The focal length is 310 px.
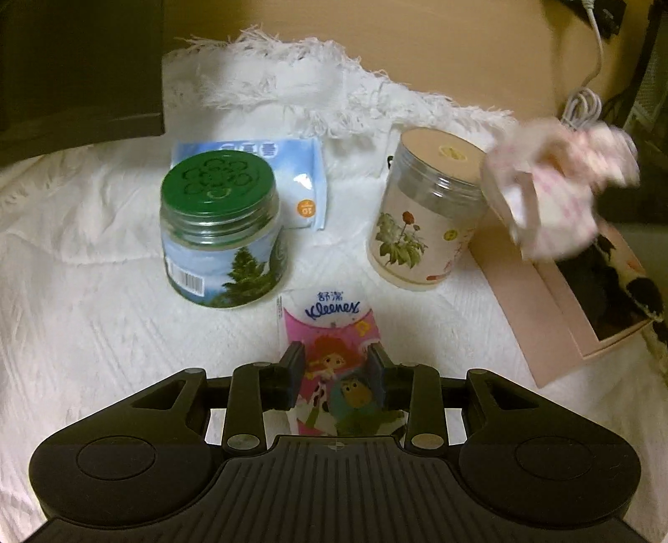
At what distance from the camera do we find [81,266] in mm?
196

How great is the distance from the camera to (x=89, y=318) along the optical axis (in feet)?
0.56

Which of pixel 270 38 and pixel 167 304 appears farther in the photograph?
pixel 270 38

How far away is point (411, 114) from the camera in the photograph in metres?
0.30

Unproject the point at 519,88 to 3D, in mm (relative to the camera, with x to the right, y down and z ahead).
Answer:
(249, -251, 315)

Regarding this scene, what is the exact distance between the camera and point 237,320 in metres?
0.20

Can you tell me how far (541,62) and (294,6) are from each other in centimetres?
32.6

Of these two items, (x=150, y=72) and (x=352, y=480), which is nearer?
(x=352, y=480)

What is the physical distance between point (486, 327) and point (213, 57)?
0.34 metres

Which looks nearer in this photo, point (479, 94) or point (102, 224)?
point (102, 224)

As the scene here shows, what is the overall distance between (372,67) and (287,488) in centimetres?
36.2

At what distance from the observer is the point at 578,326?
0.16 meters

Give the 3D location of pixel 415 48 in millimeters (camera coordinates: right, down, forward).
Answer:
(89, -254, 276)

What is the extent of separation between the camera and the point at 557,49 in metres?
0.26

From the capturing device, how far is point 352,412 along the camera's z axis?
5.03 inches

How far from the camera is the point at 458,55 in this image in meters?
0.28

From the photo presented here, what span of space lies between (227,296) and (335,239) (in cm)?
11.1

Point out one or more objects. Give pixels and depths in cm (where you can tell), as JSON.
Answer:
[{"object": "green-lidded jar", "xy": [221, 226], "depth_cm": 14.8}, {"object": "pink box", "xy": [555, 293], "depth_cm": 18.3}, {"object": "flowered canister", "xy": [426, 217], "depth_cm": 18.7}, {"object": "kleenex tissue pack", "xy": [330, 334]}, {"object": "white fringed cloth", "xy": [105, 259], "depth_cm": 20.6}]
